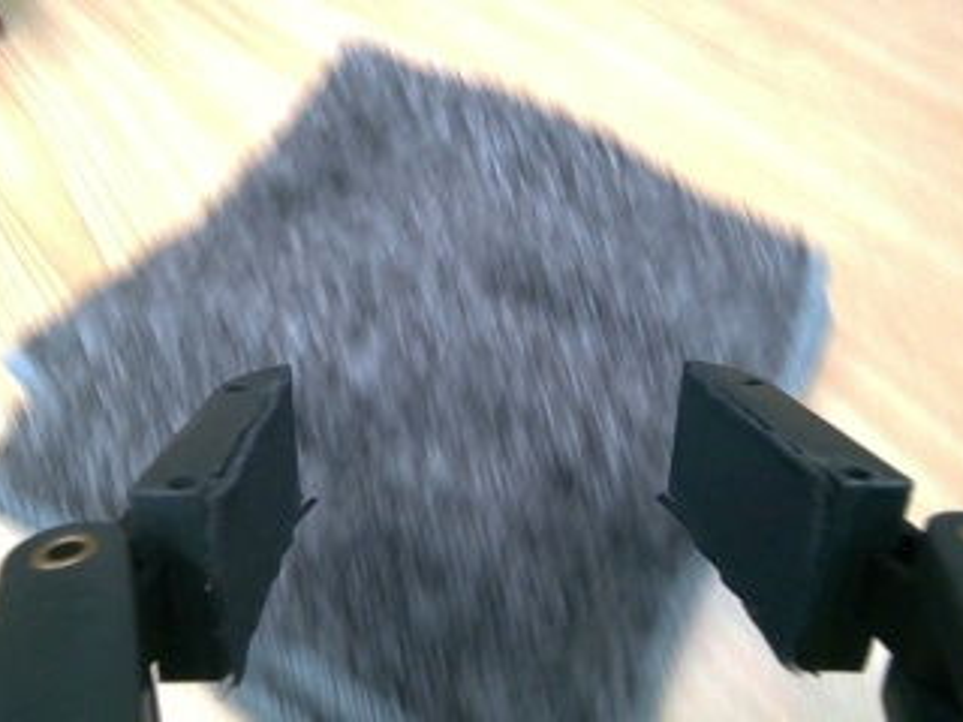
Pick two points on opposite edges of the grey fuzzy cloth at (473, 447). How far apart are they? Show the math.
Physical span ≈ 15.7 cm
Endpoints: (124, 280), (694, 553)
Span in pixels = sqrt((694 - 124)^2 + (553 - 280)^2) = 632 px
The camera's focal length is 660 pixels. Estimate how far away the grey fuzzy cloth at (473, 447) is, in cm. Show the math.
Distance from the camera = focal length * physical span / span in pixels = 660 * 15.7 / 632 = 16.4 cm
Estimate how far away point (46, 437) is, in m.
0.154
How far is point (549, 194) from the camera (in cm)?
19.5
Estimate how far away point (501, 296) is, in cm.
17.5
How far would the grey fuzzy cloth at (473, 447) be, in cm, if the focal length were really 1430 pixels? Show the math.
Distance from the camera = focal length * physical span / span in pixels = 1430 * 15.7 / 632 = 35.5 cm
